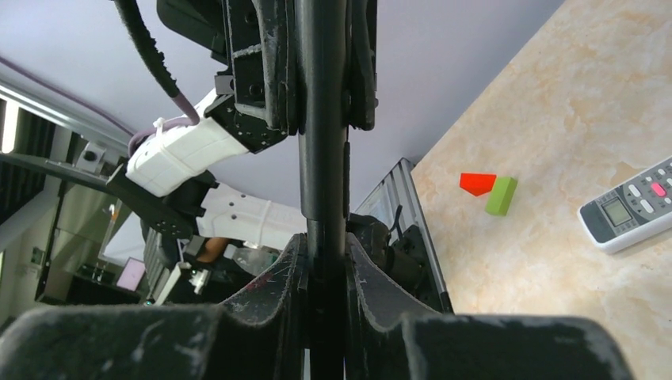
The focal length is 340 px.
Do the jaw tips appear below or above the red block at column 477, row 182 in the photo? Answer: below
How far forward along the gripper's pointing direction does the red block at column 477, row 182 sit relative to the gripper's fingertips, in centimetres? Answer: 24.4
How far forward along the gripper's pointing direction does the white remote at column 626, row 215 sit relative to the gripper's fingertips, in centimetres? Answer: 9.6
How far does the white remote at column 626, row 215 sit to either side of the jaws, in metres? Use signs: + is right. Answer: +0.260
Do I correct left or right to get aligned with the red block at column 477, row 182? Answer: right
